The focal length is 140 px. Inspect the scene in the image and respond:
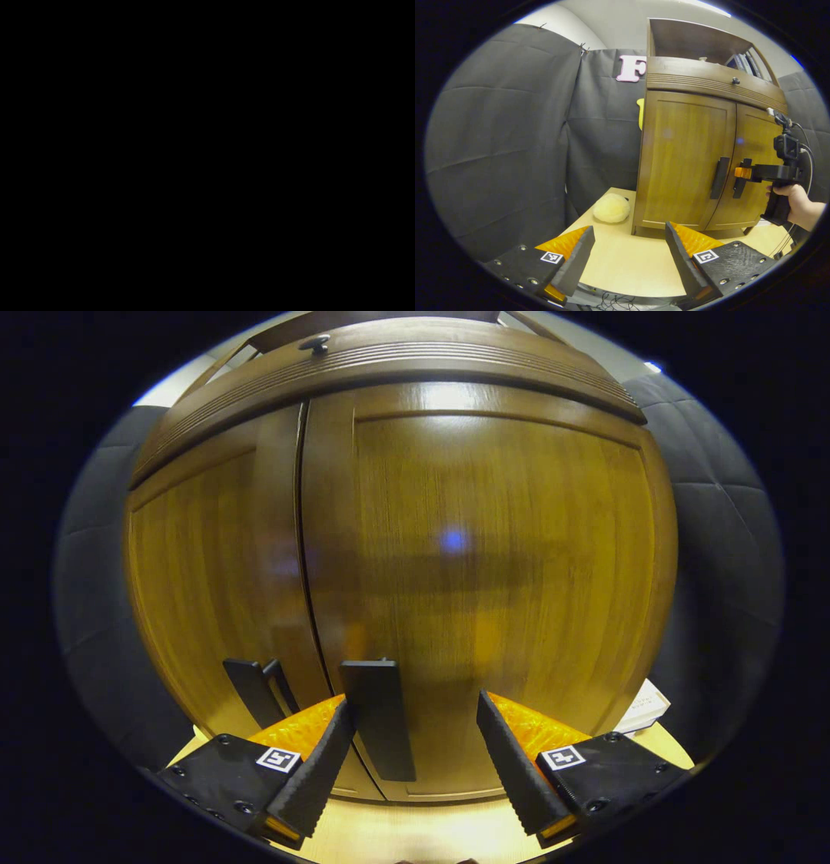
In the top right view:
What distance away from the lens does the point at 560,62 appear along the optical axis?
0.79m

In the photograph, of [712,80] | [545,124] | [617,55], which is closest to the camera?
[712,80]

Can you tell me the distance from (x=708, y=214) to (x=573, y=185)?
3.252 ft

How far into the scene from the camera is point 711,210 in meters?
0.39

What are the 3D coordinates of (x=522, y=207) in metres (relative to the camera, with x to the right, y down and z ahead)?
(-0.624, 0.355, 0.627)

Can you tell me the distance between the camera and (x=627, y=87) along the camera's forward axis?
0.98 m

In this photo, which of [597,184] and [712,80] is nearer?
[712,80]

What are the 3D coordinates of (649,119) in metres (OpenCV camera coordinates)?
(0.079, -0.121, 0.389)

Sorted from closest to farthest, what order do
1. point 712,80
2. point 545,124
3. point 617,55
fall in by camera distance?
point 712,80
point 545,124
point 617,55

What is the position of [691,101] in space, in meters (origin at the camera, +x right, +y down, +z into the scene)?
(0.204, -0.186, 0.348)

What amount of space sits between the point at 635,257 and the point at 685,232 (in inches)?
18.74

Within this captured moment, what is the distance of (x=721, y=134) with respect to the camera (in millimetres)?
340

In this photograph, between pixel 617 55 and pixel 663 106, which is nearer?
pixel 663 106

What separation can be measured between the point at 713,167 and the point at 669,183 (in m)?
0.16

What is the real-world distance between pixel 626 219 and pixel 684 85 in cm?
73.5

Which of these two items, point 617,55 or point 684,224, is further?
point 617,55

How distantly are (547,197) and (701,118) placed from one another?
3.236 ft

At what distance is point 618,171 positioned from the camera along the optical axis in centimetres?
104.6

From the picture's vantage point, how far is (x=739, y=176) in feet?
0.98

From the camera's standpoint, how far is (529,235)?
62.3 cm

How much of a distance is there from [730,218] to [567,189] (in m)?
1.14

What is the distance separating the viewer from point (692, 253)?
0.07 m

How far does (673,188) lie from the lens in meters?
0.41
